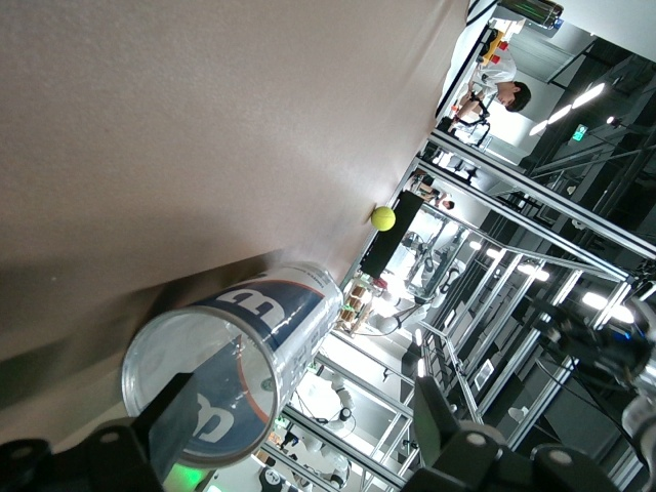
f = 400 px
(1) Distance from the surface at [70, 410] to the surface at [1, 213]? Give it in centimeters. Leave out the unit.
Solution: 11.0
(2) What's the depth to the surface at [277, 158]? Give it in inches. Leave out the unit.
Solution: 8.9
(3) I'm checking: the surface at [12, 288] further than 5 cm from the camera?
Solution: Yes.
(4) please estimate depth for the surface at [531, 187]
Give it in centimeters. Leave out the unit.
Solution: 135.6
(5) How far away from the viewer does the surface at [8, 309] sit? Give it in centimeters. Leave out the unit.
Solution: 10.5
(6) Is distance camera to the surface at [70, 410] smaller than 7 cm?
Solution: No.
